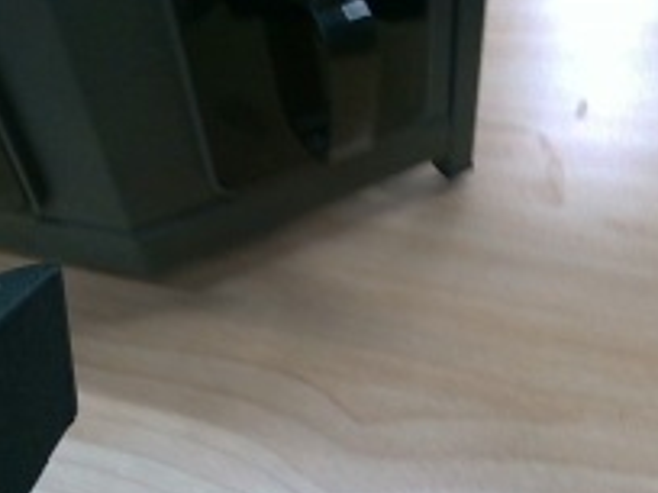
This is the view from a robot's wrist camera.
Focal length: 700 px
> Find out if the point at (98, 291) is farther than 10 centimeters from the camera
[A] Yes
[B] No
[A]
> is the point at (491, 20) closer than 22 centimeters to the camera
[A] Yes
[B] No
[B]
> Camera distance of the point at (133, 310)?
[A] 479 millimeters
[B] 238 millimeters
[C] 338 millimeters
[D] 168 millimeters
[B]
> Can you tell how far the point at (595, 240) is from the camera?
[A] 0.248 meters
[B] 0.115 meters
[A]
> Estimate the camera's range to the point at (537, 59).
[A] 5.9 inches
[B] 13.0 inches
[B]
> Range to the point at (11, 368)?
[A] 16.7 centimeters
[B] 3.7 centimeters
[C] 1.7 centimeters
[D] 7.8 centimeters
[D]
